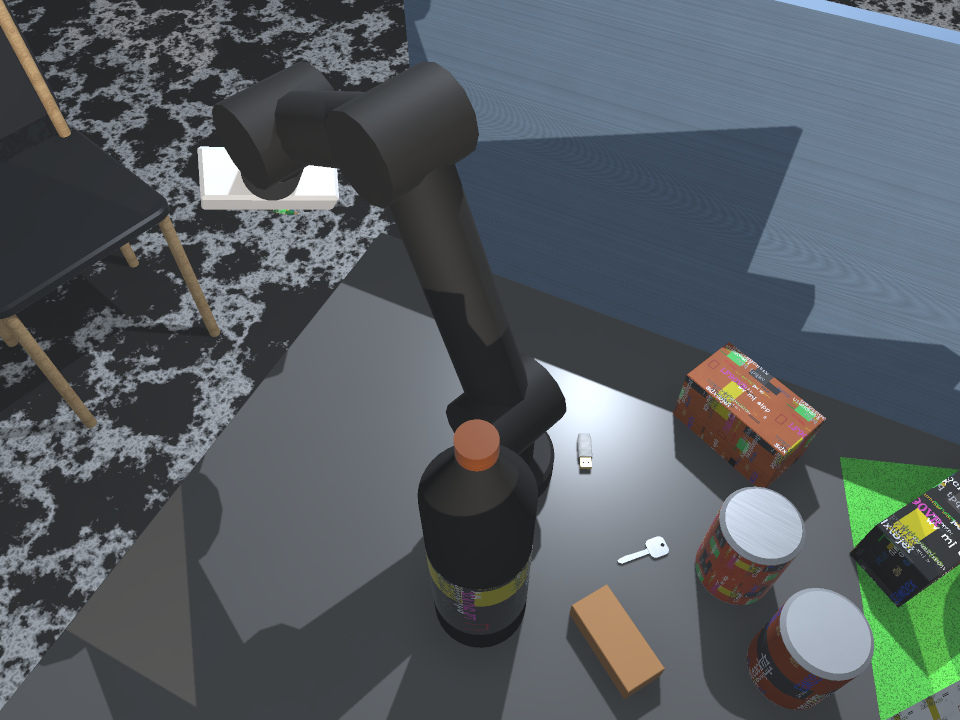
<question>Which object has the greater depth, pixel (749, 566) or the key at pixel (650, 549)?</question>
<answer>The key at pixel (650, 549)</answer>
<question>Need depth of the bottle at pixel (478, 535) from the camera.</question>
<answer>54.8 cm</answer>
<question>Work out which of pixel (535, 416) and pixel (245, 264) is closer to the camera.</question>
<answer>Pixel (535, 416)</answer>
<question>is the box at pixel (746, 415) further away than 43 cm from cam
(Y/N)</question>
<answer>Y</answer>
